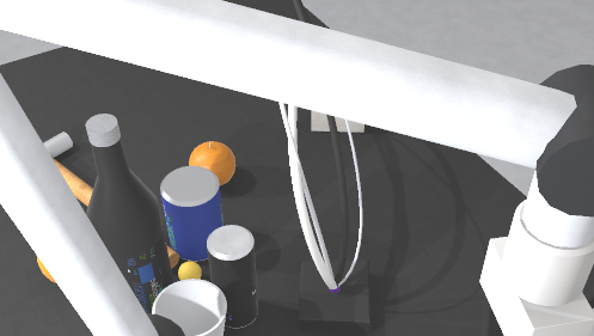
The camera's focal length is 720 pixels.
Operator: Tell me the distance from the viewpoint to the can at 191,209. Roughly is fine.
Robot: 88 cm
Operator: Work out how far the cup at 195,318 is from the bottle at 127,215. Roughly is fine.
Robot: 19 cm
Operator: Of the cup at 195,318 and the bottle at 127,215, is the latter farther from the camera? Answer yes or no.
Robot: No
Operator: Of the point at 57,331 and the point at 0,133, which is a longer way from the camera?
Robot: The point at 57,331
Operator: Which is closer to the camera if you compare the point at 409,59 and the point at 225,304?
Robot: The point at 409,59
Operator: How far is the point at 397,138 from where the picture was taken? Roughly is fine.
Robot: 114 cm
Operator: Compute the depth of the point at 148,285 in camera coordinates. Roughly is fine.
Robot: 80 cm
